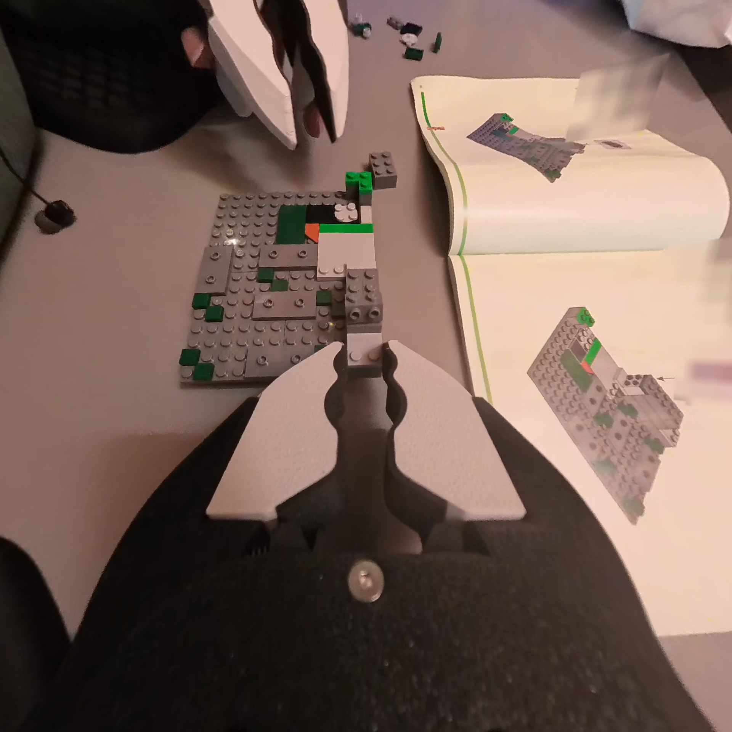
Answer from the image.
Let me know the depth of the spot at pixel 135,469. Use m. 0.147 meters
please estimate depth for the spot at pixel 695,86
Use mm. 273 millimeters
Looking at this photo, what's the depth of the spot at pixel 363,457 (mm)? 152 millimeters
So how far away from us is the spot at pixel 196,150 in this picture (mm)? 227 millimeters
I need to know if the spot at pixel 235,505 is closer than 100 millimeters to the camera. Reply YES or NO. YES
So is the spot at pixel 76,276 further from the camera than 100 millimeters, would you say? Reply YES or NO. YES
